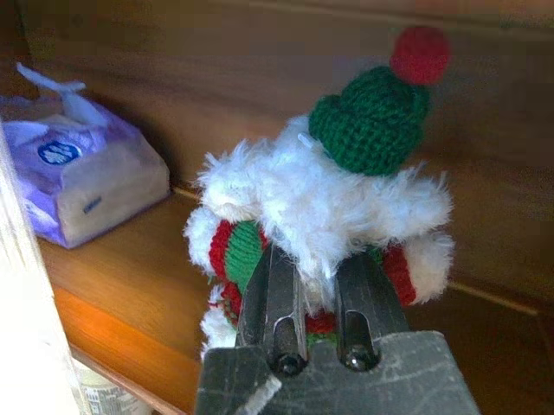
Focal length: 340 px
* **lens-to-point at x=283, y=339 distance:** 0.07 meters
* **viewer distance to the small fluffy white snowman toy at pixel x=328, y=208:** 0.09 meters
* **larger camera distance the point at x=369, y=257 or the point at x=409, y=352:** the point at x=369, y=257
* **the point at x=419, y=234 distance from viewpoint:** 0.10 meters
* **the point at x=370, y=265 distance from lens:** 0.08 meters
* **distance from camera to the point at x=336, y=392:** 0.06 meters
* **the small fluffy white snowman toy at pixel x=328, y=208 → the point at x=409, y=352 length:** 0.04 meters
* **distance camera to the point at x=445, y=351:** 0.06 meters
